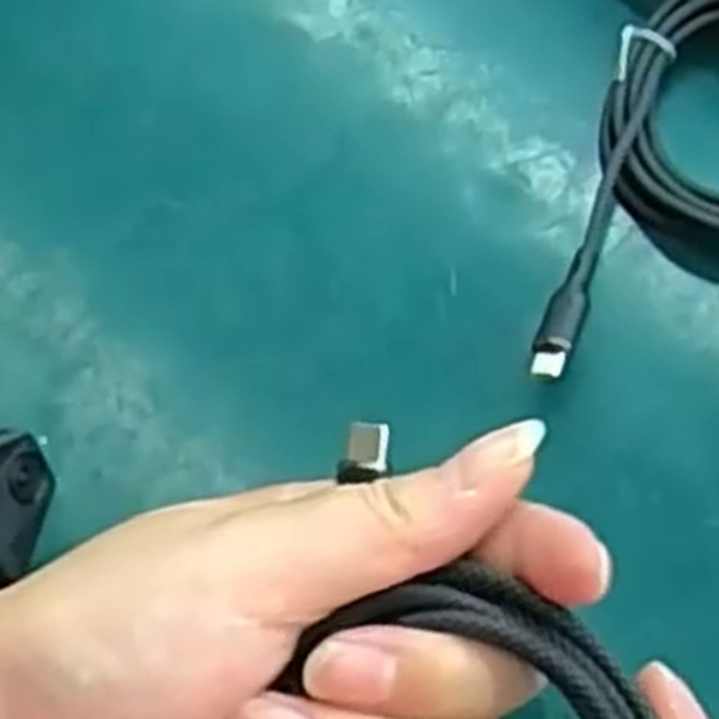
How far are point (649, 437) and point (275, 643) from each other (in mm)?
145

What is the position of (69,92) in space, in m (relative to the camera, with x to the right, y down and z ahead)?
(-0.087, -0.080, 0.388)

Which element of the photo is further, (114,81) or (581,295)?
(114,81)

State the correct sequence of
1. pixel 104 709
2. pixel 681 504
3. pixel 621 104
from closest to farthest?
pixel 104 709 → pixel 681 504 → pixel 621 104

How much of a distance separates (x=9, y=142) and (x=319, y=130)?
0.092 metres

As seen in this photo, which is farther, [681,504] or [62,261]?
[62,261]

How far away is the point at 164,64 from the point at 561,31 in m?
0.120

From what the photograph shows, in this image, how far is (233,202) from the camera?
0.374 metres

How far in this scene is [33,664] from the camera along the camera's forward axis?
0.218 m

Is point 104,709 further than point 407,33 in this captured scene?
No

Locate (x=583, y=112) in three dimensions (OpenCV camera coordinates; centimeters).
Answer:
(6.5, -7.2, 37.1)

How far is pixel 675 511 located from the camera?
32.9cm

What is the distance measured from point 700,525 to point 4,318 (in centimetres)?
19.9

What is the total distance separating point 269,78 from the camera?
38.4cm

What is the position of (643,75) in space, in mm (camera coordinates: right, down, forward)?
(82, -82, 366)

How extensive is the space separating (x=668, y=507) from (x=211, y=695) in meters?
0.151

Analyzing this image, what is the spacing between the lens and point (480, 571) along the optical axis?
235 mm

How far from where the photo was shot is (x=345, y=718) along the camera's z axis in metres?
0.226

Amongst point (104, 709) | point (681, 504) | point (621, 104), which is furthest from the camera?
point (621, 104)

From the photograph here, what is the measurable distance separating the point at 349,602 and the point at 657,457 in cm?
13.1

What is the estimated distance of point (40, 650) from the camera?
0.218 m

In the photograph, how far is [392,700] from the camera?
22.7 centimetres

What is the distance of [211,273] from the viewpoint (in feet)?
1.212
